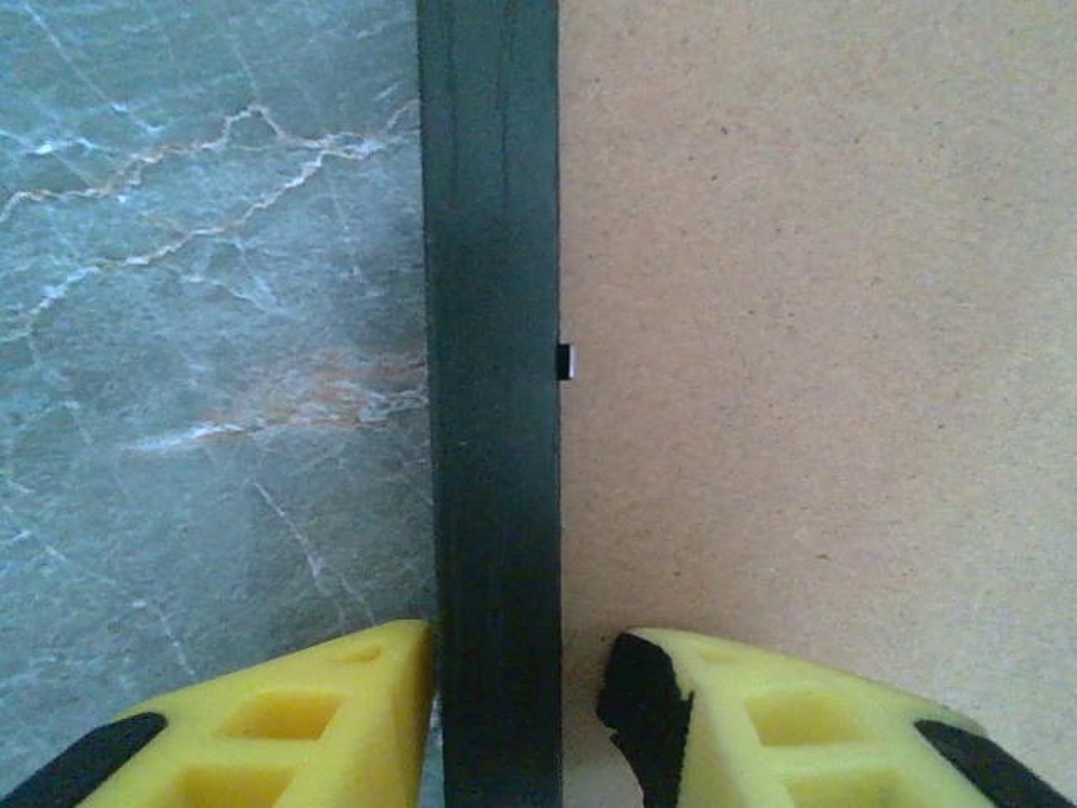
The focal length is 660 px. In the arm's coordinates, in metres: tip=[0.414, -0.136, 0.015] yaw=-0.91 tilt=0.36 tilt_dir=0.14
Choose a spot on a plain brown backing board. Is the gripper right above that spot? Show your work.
Plain brown backing board: at (820, 228)
Where the gripper would land: (538, 650)
Offset right in the image ≈ 0.040 m
Offset up in the image ≈ 0.059 m
Image right, in the arm's axes = (cos(yaw), sin(yaw)) = (cos(-0.91), sin(-0.91)) = (0.614, -0.790)
Image up, in the arm's axes = (-sin(yaw), cos(yaw)) = (0.790, 0.614)
Move = offset right · image right + offset up · image up = 0.040 · (0.614, -0.790) + 0.059 · (0.790, 0.614) = (0.071, 0.005) m
Goal = tip + move = (0.414, -0.136) + (0.071, 0.005) = (0.485, -0.131) m
Distance to move = √(0.071² + 0.005²) = 0.071 m
Lined up (within 0.02 m)? 0.071 ≥ 0.02, so no
